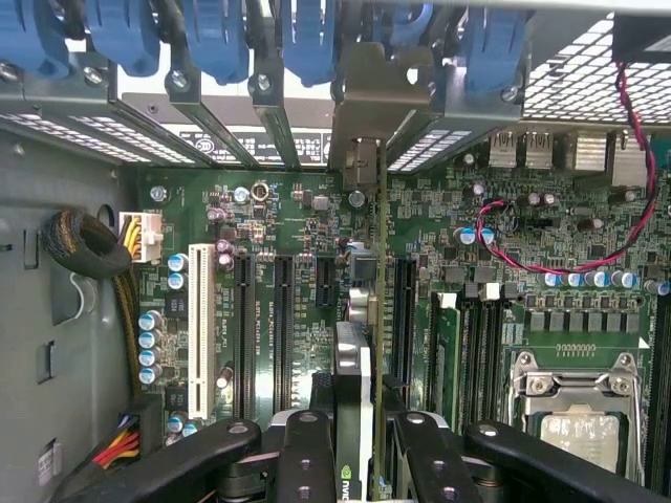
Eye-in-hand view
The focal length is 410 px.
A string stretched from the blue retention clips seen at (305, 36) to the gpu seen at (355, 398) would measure 10.2 cm.
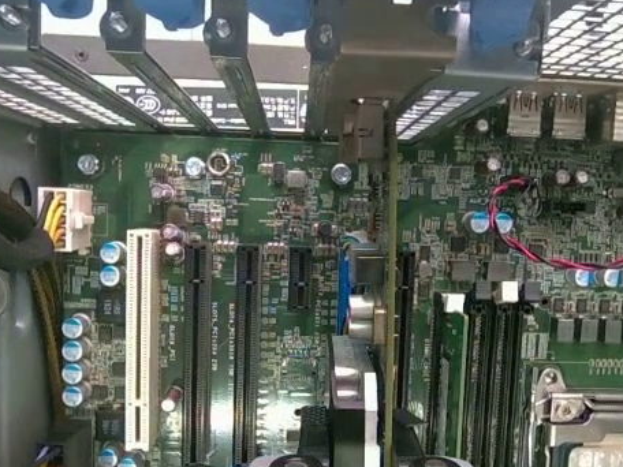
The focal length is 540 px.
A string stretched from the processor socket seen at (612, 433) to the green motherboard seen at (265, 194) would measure 17.8 cm.
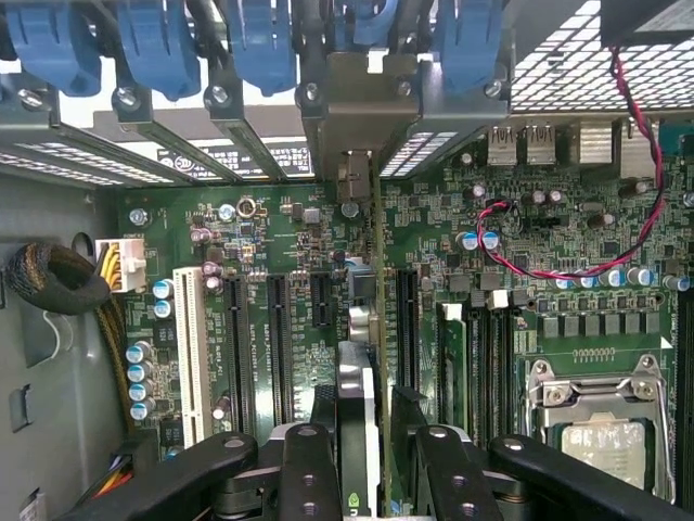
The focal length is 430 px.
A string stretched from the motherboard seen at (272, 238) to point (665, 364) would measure 20.9 cm.
